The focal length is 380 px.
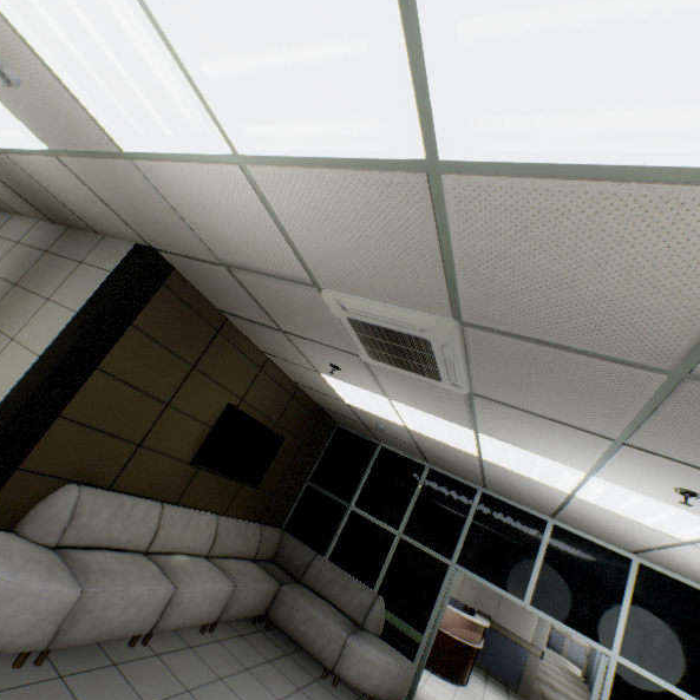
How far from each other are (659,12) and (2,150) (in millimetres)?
4553

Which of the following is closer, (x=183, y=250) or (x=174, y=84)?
(x=174, y=84)

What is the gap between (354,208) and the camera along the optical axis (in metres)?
1.73

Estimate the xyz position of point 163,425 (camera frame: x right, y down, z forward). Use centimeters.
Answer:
(-210, 85, 424)

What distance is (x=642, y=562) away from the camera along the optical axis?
16.8ft

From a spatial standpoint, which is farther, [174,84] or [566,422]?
[566,422]

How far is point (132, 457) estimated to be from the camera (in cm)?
402

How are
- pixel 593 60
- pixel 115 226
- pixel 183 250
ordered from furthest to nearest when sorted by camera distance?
pixel 115 226, pixel 183 250, pixel 593 60

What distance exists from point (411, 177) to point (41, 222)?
5.44 metres

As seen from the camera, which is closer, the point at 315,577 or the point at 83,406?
the point at 83,406

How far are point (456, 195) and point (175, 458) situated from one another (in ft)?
14.4

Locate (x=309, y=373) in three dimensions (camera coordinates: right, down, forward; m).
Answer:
(-0.54, 0.32, 5.02)

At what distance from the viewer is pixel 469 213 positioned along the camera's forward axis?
4.72 feet

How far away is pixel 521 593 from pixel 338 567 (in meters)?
2.79

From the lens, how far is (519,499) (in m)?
5.62

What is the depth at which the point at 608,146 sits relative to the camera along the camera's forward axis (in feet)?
3.35

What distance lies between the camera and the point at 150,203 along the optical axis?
9.04 feet

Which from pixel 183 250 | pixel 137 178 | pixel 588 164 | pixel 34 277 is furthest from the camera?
pixel 34 277

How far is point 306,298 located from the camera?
2888mm

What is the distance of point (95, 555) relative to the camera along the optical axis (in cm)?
350

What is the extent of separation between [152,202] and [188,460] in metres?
3.18

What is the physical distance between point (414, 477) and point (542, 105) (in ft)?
21.0

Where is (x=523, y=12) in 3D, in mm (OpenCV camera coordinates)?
(395, -769, 870)
